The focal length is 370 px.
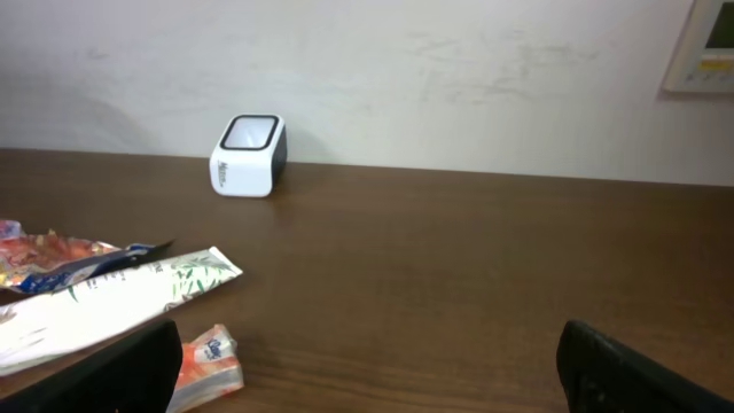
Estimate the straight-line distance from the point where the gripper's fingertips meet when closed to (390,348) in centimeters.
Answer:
22.4

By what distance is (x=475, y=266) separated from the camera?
1.295ft

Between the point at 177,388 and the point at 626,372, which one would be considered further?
the point at 177,388

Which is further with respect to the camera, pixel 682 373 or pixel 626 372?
pixel 682 373

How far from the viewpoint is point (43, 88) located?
2.146 feet

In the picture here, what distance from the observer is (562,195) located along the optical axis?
54.0cm

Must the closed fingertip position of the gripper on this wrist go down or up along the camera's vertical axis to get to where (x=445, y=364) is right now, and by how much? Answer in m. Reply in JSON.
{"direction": "down", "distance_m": 0.089}

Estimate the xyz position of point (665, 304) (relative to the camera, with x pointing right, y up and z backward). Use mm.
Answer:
(284, -93, -347)

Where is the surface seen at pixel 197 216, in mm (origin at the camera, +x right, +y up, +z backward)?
(-218, -14, -487)

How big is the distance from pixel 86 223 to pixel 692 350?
65.5 cm

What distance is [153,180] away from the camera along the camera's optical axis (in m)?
0.584

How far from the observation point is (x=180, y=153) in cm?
67.6

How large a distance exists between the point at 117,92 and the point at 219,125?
0.187 m

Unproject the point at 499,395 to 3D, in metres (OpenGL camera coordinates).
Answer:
(0.098, -0.137, -0.266)

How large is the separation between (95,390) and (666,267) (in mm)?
499

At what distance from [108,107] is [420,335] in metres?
0.667

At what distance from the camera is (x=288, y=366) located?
0.287m

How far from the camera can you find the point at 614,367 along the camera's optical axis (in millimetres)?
73

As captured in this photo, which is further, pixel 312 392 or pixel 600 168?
pixel 600 168

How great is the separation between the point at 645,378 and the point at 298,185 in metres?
0.530

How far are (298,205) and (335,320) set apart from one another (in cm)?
21.9

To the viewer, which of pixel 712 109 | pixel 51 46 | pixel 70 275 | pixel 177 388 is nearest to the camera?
pixel 177 388

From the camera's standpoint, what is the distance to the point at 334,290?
0.362 meters

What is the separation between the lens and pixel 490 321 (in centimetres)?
32.8

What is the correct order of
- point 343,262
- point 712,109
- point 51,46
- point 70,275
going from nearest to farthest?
point 70,275 → point 343,262 → point 712,109 → point 51,46

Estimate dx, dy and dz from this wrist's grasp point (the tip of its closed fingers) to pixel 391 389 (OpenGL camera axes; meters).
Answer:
(0.021, -0.099, -0.175)

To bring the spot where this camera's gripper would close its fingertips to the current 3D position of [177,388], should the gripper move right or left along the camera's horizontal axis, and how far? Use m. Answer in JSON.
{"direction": "left", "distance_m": 0.122}
